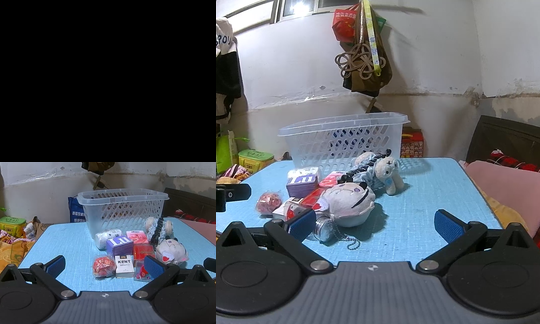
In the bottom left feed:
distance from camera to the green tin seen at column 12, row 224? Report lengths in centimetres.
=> ~88.5 centimetres
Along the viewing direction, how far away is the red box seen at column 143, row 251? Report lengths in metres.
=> ~0.265 metres
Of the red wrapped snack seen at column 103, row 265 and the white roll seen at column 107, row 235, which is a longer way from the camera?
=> the white roll
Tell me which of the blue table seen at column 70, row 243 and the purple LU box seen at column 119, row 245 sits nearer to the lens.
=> the purple LU box
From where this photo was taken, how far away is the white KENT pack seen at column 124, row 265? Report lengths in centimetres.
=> ~24.1 centimetres
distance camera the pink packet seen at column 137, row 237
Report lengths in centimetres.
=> ~32.3 centimetres
